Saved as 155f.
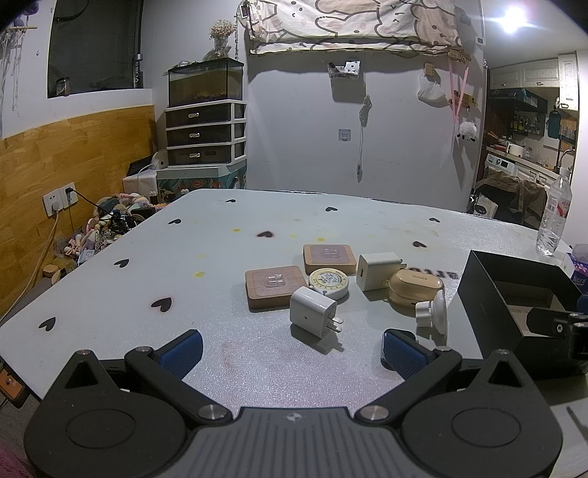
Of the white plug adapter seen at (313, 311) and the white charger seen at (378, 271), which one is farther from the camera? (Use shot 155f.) The white charger.
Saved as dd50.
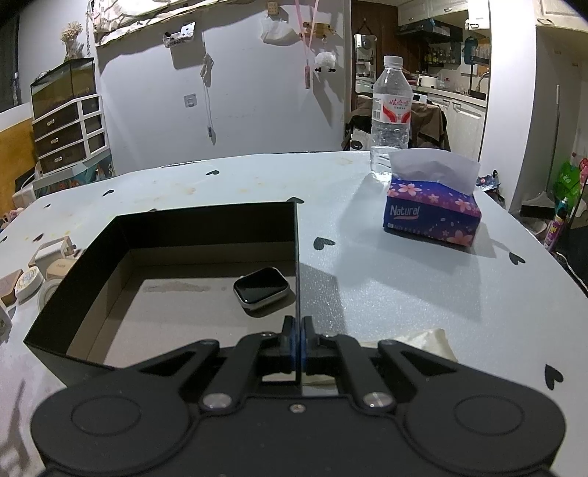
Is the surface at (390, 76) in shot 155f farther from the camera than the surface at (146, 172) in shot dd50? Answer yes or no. Yes.
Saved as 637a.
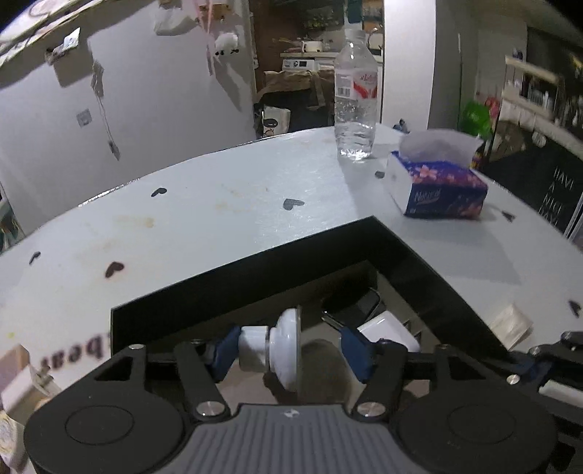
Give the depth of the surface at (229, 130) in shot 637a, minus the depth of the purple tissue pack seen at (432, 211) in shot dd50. 27.5 inches.
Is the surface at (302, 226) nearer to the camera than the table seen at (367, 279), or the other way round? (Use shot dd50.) The table seen at (367, 279).
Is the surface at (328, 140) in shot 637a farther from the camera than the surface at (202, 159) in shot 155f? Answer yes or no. No.
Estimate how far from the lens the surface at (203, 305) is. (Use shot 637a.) About 6.9 inches.
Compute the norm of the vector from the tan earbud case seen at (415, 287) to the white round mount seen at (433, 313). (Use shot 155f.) About 1.7 inches.
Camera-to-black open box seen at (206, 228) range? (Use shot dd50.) About 10.0 inches.
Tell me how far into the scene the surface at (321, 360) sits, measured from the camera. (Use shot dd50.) About 3.5 inches.
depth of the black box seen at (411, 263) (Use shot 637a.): About 6.6 inches.
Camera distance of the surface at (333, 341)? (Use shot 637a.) About 7.7 inches.
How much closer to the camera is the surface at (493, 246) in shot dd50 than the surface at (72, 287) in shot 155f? 1.9 inches.
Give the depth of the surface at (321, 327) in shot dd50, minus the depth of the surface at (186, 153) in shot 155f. -33.5 inches.
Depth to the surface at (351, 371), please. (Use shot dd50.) About 2.7 inches.
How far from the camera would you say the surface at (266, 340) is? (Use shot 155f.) About 11.0 inches.
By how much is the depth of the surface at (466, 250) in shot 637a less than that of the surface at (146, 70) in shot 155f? 31.0 inches.
